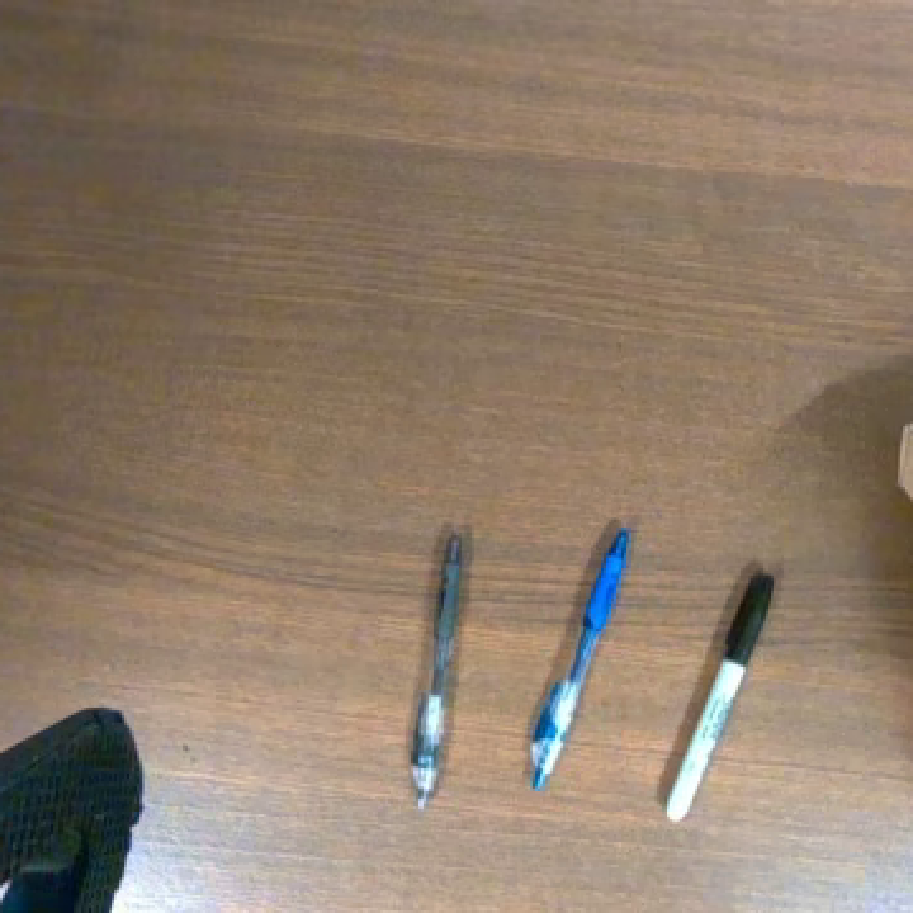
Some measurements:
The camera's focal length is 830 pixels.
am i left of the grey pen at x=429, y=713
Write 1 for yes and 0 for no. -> 0
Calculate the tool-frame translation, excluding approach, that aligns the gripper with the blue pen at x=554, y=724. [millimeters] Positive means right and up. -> (6, -247)
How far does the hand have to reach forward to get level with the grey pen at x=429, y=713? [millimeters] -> 264
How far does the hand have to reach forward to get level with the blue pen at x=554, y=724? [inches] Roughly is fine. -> 10
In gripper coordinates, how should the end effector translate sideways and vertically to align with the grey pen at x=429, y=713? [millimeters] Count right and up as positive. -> (-61, -245)
